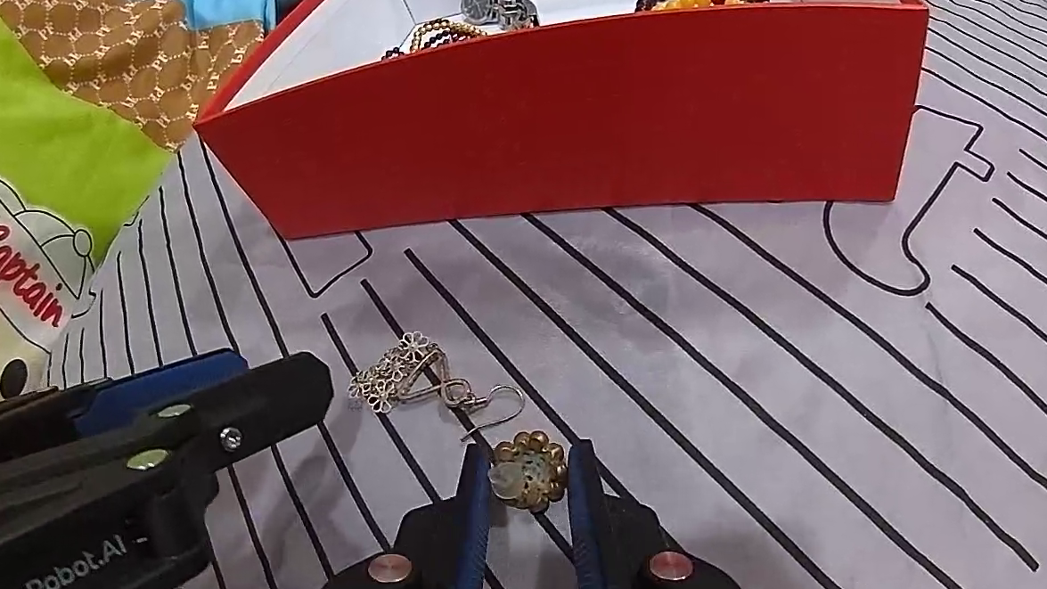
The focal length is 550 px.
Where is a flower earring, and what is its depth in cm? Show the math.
Location: (528, 472)
Edge pixels: (526, 510), (530, 431)
Apparent size = sqrt((530 - 526)^2 + (510 - 431)^2) = 79 px
Real size ≈ 1.9 cm
Depth = focal length * real size / apparent size = 550 * 1.9 / 79 = 13.2 cm
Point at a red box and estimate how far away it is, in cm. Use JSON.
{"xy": [582, 120], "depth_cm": 14.1}
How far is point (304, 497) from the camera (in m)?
0.146
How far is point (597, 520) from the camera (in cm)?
9.2
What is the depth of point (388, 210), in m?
0.188
